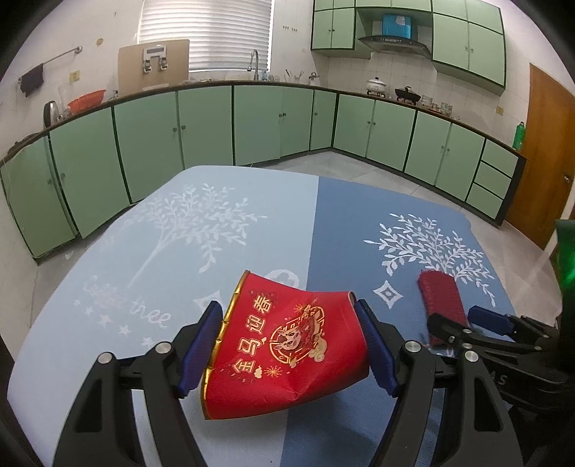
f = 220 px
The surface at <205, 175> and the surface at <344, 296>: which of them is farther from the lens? surface at <205, 175>
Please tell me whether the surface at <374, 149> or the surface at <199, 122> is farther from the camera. surface at <374, 149>
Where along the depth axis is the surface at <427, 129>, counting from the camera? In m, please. 1.54
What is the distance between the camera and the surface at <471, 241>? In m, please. 0.27
